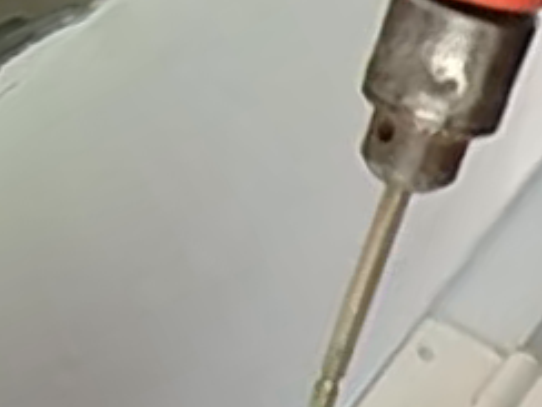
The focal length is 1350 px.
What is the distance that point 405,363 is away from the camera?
444 mm

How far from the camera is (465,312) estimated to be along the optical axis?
17.79 inches

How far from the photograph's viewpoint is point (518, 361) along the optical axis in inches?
17.21

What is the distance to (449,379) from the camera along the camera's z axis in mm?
439

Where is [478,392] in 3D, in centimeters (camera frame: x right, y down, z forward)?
(6.6, 6.0, 43.4)

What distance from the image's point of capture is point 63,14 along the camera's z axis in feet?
1.614

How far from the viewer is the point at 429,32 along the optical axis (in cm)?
30.0

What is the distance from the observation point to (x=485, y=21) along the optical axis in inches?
11.68

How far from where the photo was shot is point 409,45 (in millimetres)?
302

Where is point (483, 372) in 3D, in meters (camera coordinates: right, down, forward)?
(0.068, 0.054, 0.439)

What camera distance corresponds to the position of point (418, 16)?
30.1 cm

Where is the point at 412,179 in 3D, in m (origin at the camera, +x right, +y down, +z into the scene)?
(0.032, -0.006, 0.317)
